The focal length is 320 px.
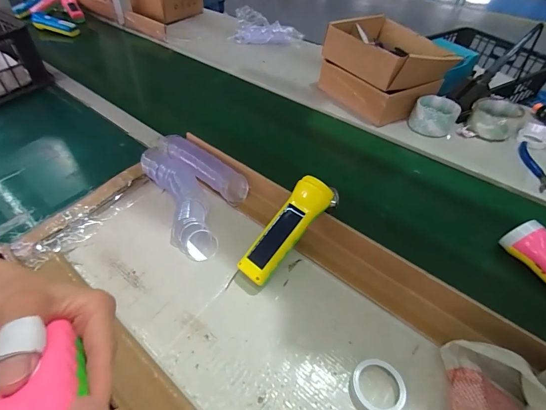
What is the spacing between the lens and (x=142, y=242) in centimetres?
46.4

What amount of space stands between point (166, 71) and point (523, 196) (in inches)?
38.66

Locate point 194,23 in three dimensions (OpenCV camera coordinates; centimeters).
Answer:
(-28.8, -65.2, 111.9)

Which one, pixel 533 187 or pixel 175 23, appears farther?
pixel 175 23

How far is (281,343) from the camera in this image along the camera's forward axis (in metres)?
0.38

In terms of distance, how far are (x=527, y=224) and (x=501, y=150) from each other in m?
0.27

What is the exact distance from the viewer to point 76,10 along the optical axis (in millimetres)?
1102

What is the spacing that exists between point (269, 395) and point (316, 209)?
8.96 inches

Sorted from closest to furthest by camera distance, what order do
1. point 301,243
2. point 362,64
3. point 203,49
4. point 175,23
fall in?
point 301,243, point 362,64, point 203,49, point 175,23

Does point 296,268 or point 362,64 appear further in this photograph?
point 362,64

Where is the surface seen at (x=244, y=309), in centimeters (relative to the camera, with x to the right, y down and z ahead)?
(-3.9, 13.5, 40.6)

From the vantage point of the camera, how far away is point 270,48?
39.85 inches

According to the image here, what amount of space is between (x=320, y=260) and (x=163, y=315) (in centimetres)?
22.8

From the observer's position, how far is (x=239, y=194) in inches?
20.60

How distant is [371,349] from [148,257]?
0.32 metres

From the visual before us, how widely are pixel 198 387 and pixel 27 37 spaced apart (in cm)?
83.0

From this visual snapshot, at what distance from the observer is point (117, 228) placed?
47.8cm

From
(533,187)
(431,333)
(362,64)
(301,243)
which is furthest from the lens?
(362,64)

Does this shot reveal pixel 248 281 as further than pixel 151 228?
No

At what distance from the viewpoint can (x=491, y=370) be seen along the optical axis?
36.3 cm

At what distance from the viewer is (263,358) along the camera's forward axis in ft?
1.21

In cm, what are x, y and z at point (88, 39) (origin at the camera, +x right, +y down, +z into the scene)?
(-67.0, -59.7, 108.3)

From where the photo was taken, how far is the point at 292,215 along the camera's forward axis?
42.6cm
